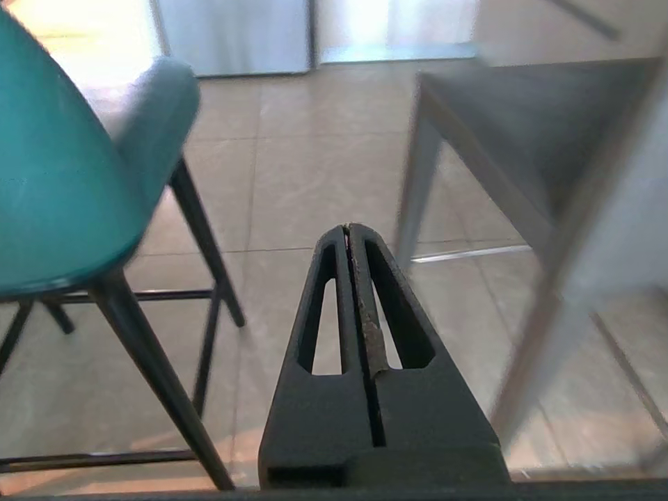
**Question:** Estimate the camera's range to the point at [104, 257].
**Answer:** It's 40.1 centimeters away.

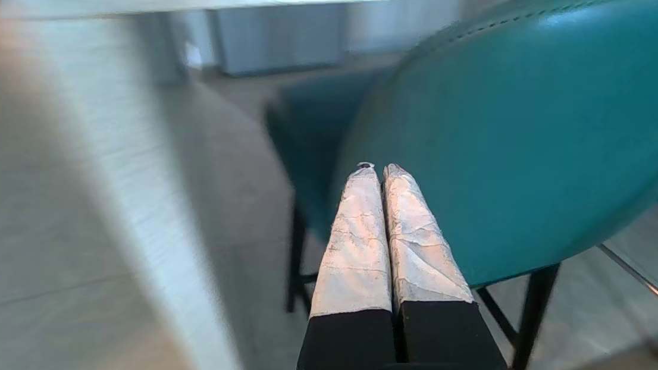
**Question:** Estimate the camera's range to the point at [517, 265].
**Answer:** It's 36.6 centimeters away.

